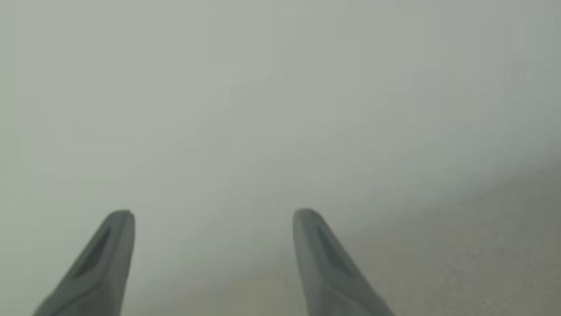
Query: How far from the camera would you say the spot at 188,163 is?
Result: Roughly 55.1 cm
Query: Tell me how far into the scene the spot at 42,169 sits, measured from the camera.
Result: Roughly 49.5 cm
Query: I need to know: is the spot at 354,181 nearer the camera than the spot at 90,72 is? Return a boolean.
Result: False
Query: How much distance lies between the spot at 188,163 and the spot at 99,208, point to point?
Result: Roughly 13.9 cm
Query: What's the distance to the spot at 406,33 from the camera position?
Result: Roughly 59.5 cm
Query: How far into the scene is the spot at 99,208, counting from the camera?
Result: Roughly 53.0 cm
Query: Estimate the distance between the camera and the spot at 15,171.
Result: Roughly 48.5 cm
Query: Measure how far the spot at 90,72 and the spot at 42,169 are from each other.
Result: Roughly 14.3 cm
